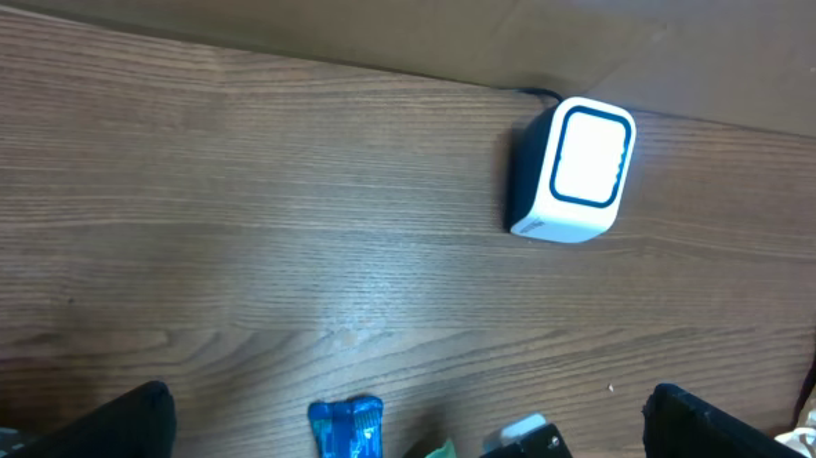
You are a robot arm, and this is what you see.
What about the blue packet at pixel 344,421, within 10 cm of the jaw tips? No
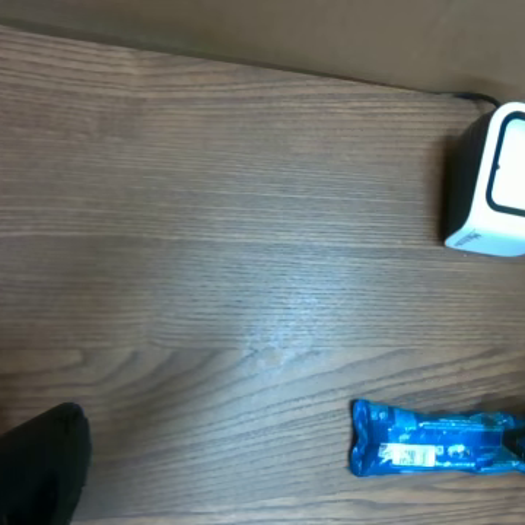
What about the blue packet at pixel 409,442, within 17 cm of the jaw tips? No
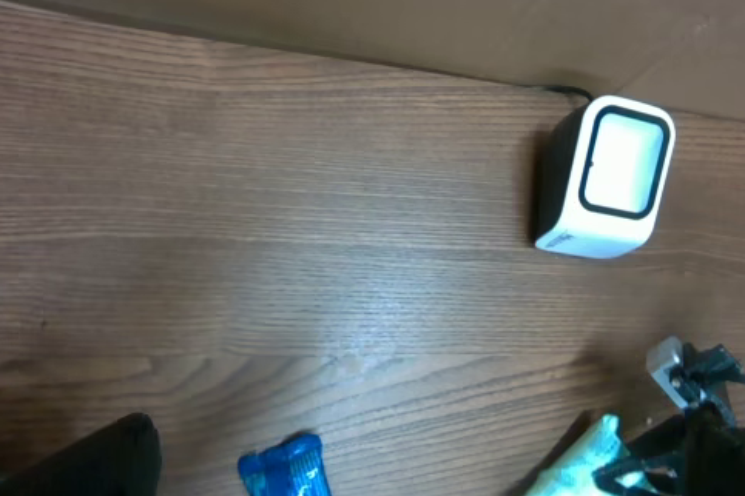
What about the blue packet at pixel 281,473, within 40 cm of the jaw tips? Yes
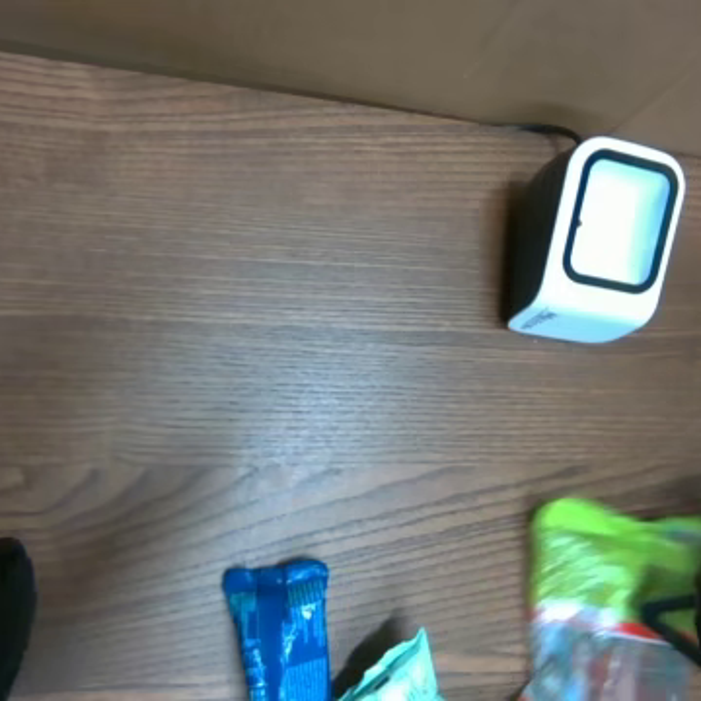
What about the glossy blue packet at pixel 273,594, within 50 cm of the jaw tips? Yes
